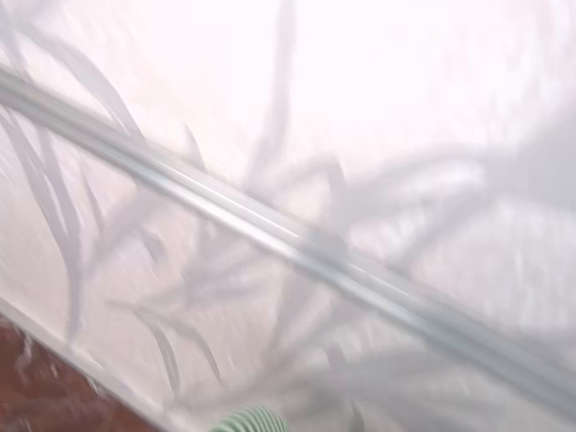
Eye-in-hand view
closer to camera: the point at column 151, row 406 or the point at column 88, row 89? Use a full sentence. Comparing the point at column 151, row 406 and the point at column 88, row 89, the smaller distance from the camera belongs to the point at column 88, row 89.
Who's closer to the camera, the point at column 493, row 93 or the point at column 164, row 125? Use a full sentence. Between the point at column 493, row 93 and the point at column 164, row 125, the one closer to the camera is the point at column 493, row 93.
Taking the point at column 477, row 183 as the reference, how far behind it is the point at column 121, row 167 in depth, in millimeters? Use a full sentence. Seen from the camera, the point at column 121, row 167 lies further off than the point at column 477, row 183 by about 72 millimetres.
